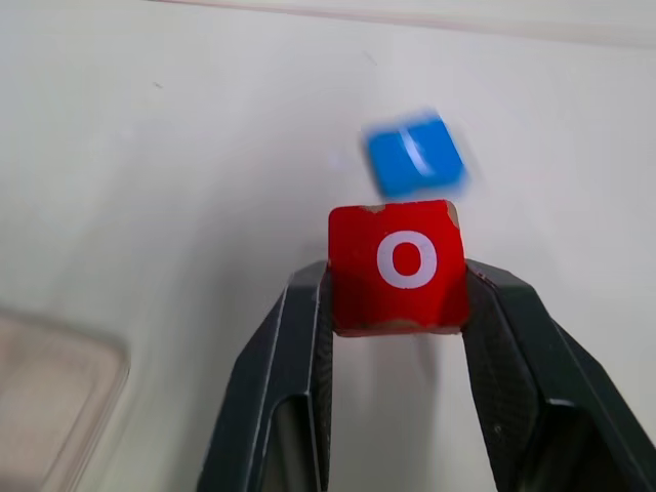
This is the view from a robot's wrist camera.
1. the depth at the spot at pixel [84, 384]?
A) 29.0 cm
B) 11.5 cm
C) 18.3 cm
B
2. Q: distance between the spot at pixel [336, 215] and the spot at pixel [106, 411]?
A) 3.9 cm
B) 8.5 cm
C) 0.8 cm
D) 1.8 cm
B
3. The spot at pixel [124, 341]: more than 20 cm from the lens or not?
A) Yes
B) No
B
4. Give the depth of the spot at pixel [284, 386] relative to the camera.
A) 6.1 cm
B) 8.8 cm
A
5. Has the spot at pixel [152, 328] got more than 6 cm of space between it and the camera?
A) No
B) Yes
B
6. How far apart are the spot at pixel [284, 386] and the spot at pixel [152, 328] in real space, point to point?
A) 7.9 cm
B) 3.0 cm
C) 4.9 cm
A
